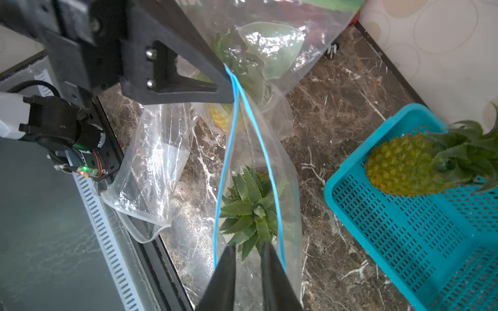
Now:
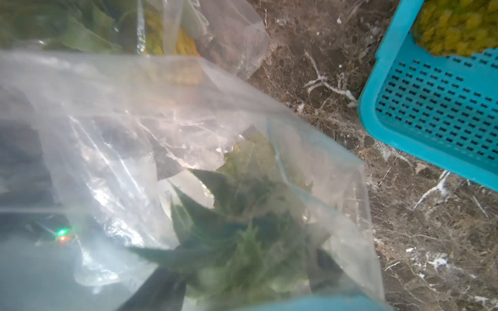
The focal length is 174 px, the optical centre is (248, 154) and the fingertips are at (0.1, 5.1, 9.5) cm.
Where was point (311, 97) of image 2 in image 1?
[302, 172]
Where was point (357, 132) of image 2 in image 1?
[321, 207]
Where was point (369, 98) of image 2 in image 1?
[330, 183]
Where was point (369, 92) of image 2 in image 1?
[331, 180]
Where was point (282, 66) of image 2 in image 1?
[293, 147]
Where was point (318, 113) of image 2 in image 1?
[303, 183]
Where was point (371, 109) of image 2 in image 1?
[329, 188]
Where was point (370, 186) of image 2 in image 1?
[318, 248]
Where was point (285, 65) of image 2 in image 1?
[295, 147]
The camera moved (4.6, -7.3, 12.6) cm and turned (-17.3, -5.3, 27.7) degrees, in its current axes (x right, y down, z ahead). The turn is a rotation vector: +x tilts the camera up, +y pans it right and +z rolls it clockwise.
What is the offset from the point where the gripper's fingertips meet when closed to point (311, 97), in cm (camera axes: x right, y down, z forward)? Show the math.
In image 1: (302, 172)
Lens distortion: small, but non-square pixels can throw off triangulation
Depth by eye ≈ 27.0 cm
Right of the camera ≈ 9.8 cm
Down from the camera ≈ -8.3 cm
From the fingertips = (right, down, depth) - fingertips = (9.8, -8.3, 27.0) - (0.1, 5.1, 9.5) = (9.7, -13.4, 17.5) cm
Between the fingers? no
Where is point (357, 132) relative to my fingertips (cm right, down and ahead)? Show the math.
In image 1: (321, 207)
Lens distortion: small, but non-square pixels can throw off triangulation
Depth by eye ≈ 27.0 cm
Right of the camera ≈ 16.9 cm
Down from the camera ≈ -3.2 cm
From the fingertips = (right, down, depth) - fingertips = (16.9, -3.2, 27.0) - (0.1, 5.1, 9.5) = (16.8, -8.3, 17.5) cm
Between the fingers? no
